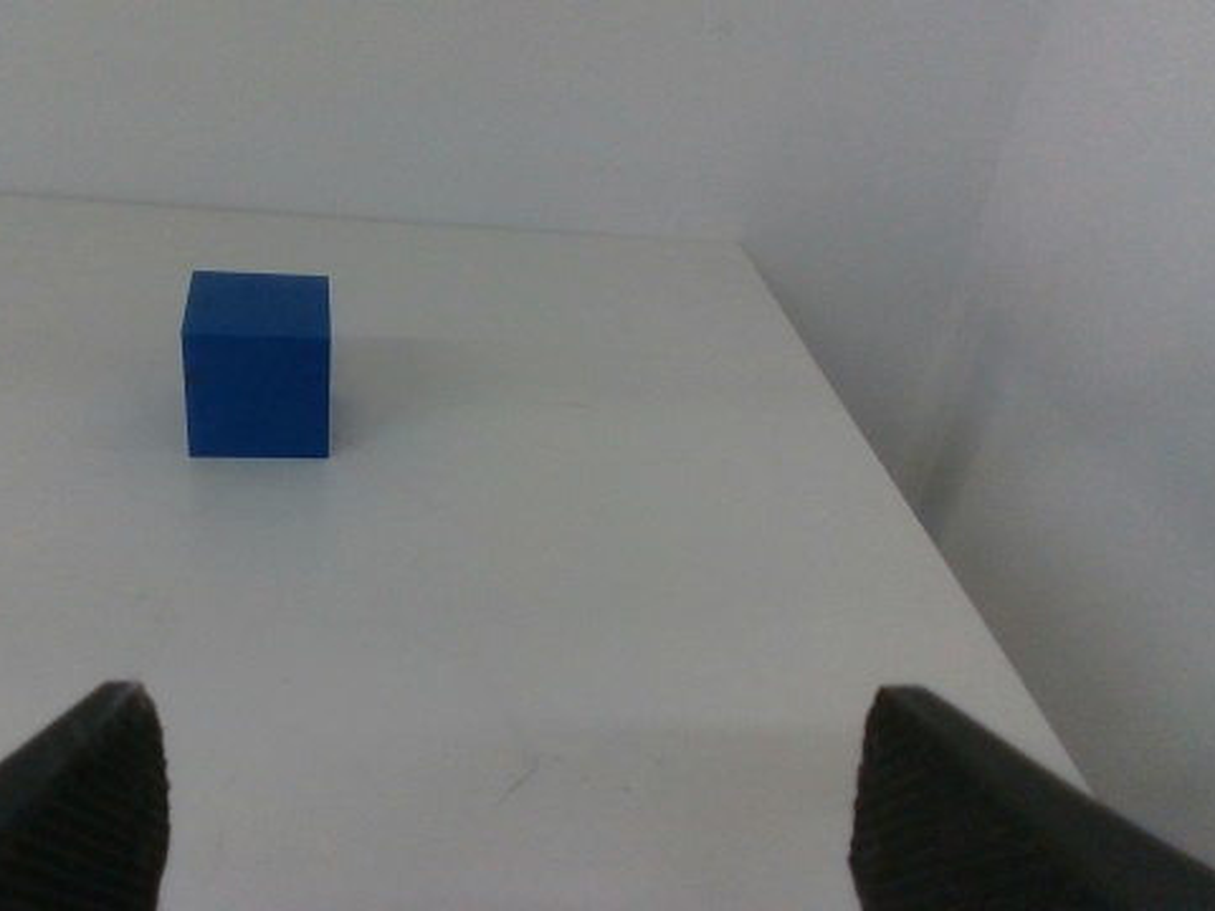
> Is the breadth of the blue cube smaller than 2.5 centimetres?
A. Yes
B. No
B. No
> Say the depth of the blue cube.
A. 89.7 centimetres
B. 40.8 centimetres
B. 40.8 centimetres
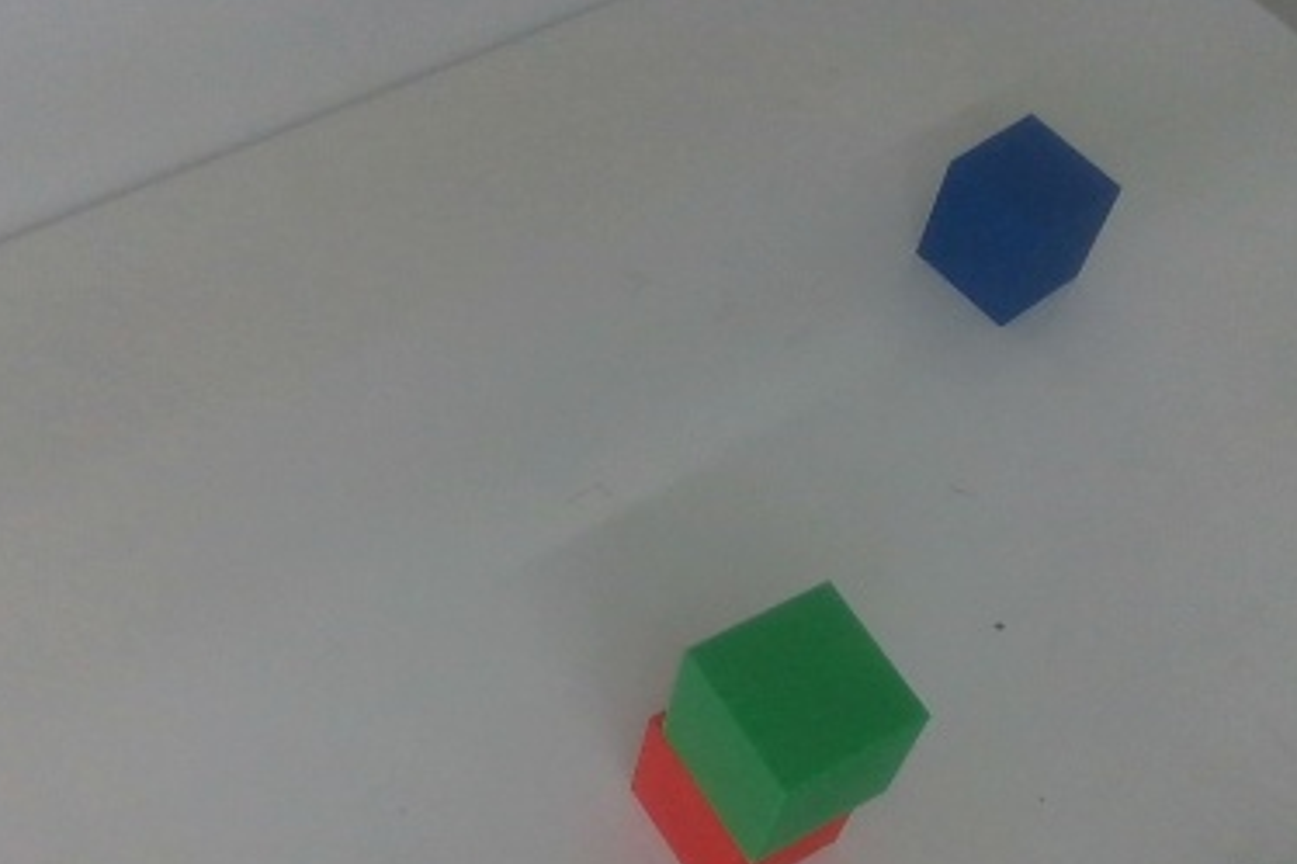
> Say the depth of the blue cube.
A. 197.5 centimetres
B. 62.0 centimetres
C. 352.5 centimetres
D. 110.6 centimetres
B. 62.0 centimetres
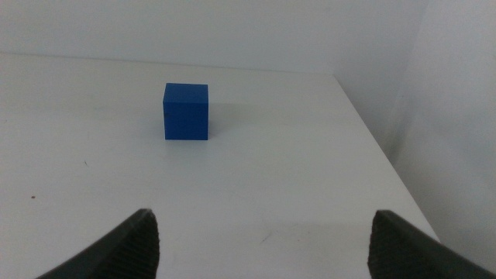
> Say the depth of the blue cube.
A. 189.7 centimetres
B. 40.9 centimetres
C. 408.7 centimetres
D. 88.1 centimetres
B. 40.9 centimetres
